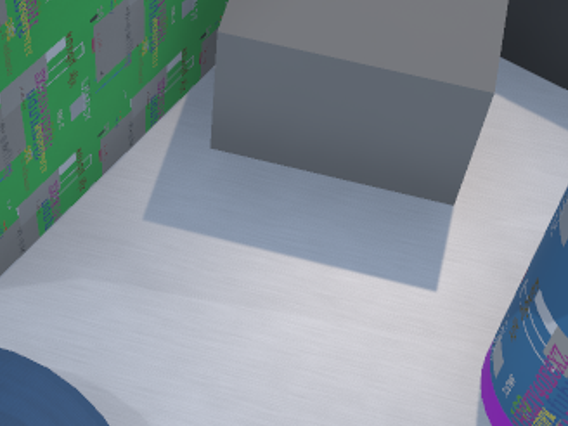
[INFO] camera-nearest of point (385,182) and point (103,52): point (103,52)
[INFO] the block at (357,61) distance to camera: 41.1 centimetres
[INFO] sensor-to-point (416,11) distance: 42.7 centimetres
